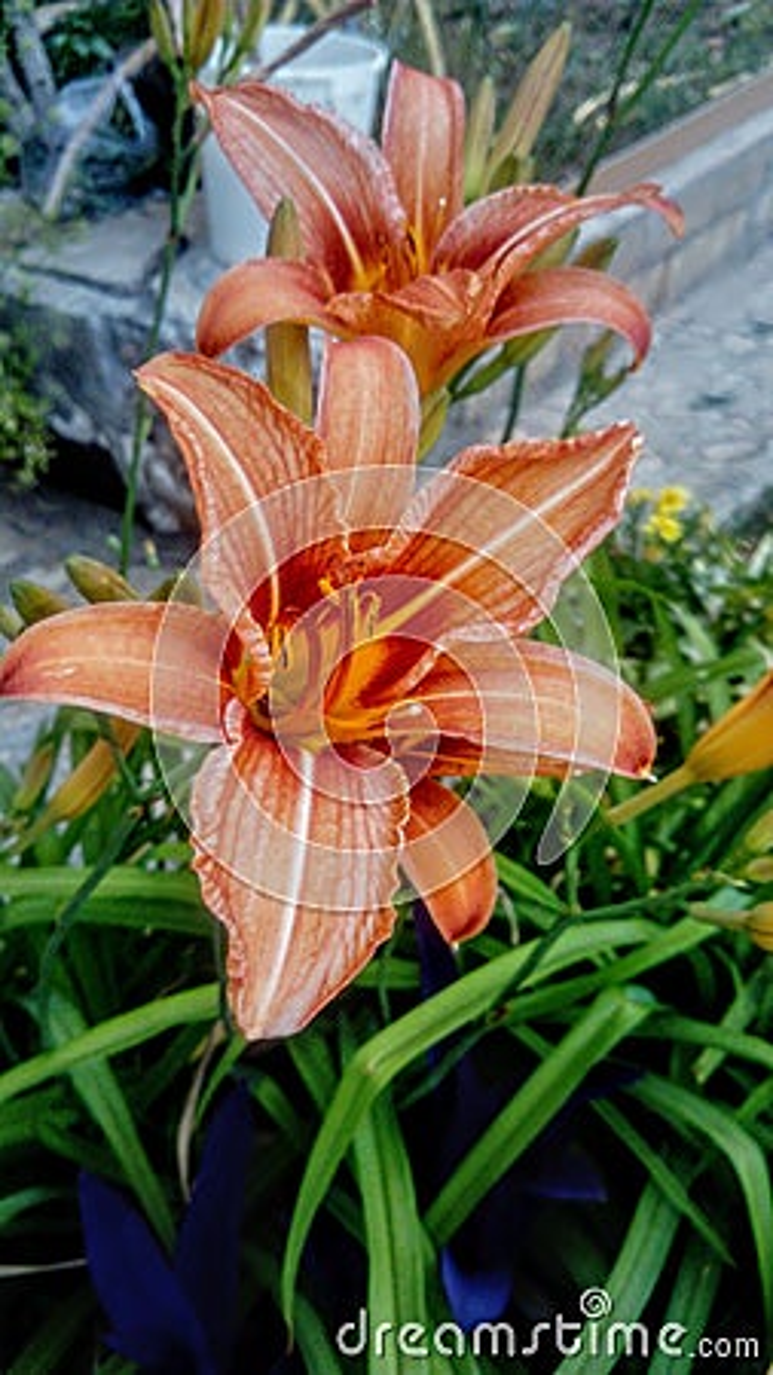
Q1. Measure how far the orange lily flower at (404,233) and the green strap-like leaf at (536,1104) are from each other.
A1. That's roughly 22.7cm.

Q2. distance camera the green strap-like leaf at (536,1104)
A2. That's 61.6cm.

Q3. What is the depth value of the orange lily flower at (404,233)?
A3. It's 58.1cm away.

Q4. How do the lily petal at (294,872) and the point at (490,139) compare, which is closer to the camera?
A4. That would be the lily petal at (294,872).

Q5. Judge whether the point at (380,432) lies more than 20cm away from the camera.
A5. Yes.

